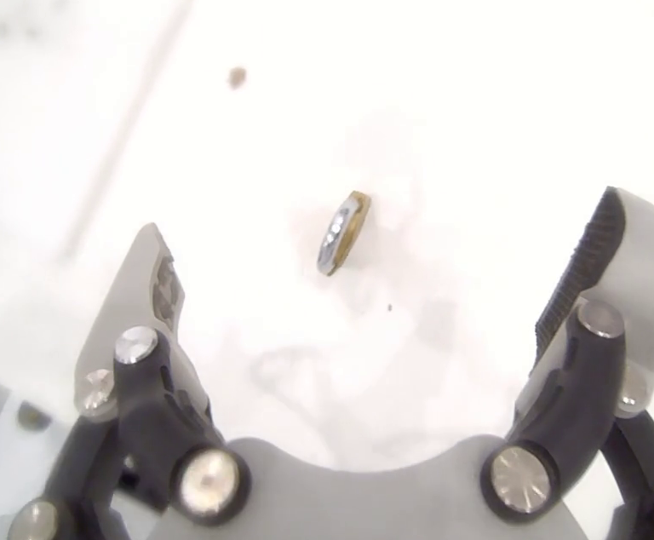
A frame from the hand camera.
| the point at <490, 60> compared to the point at <174, 307>, nearer | the point at <174, 307> |
| Euclidean the point at <490, 60>–the point at <591, 138> | 7 cm |
| the point at <343, 449> to the point at <591, 138> depth separation | 5 cm |
| the point at <474, 276> z distance from camera | 23 cm |
